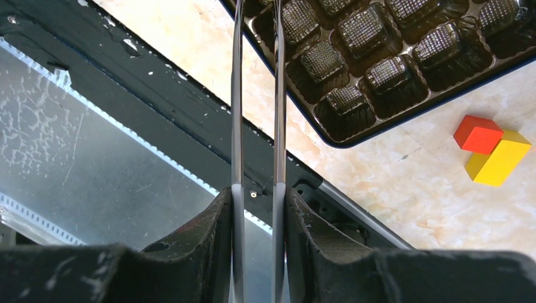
Is the statement 'the yellow block @ [490, 167] is to the right of the gripper, as the camera sees it' true or false?
=> True
Right or left: which direction should I push the red block @ [479, 132] to close its gap with the photo's centre line?
=> Left
To tow the red block @ [479, 132] closer to the centre of the photo, which side of it should the rope be tied to, right or left?
=> Left
Starting from the centre of the picture, which direction leads toward the yellow block @ [490, 167], right or left?
=> Right
